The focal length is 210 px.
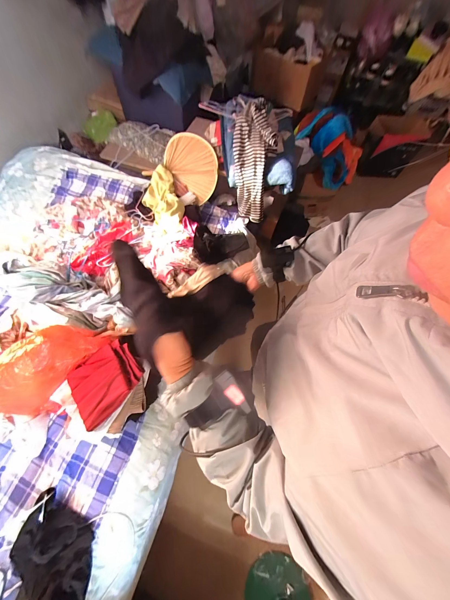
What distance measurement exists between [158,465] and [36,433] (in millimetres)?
462

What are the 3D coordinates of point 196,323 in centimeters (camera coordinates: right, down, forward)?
(-6.4, 5.2, 48.5)

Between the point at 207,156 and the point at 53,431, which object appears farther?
the point at 207,156

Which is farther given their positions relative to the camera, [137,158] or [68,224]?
[137,158]

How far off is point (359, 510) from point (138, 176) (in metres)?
1.47

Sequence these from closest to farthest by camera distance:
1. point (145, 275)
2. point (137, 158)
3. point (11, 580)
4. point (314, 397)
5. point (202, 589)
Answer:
point (314, 397)
point (145, 275)
point (11, 580)
point (202, 589)
point (137, 158)

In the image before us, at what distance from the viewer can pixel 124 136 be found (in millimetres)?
1249

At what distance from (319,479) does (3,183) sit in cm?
176.8

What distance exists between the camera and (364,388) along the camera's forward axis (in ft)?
0.56

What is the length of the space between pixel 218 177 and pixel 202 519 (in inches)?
71.27

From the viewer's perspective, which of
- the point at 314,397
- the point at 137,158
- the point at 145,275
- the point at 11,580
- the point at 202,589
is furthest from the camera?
the point at 137,158

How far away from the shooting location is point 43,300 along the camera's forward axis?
0.80 meters

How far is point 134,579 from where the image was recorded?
72.2 cm

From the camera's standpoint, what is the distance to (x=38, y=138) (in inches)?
49.90

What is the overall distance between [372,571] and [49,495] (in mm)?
1004

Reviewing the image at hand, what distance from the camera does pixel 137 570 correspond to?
740 mm

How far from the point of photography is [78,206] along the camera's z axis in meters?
1.05

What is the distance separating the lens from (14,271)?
795 mm

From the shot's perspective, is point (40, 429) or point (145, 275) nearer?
point (145, 275)

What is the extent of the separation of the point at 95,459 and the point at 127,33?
2006mm

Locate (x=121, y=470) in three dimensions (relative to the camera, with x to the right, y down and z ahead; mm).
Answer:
(-370, 608, 762)

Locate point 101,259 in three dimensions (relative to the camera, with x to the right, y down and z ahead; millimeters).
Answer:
(-561, -184, 971)

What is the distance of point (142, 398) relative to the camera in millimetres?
811
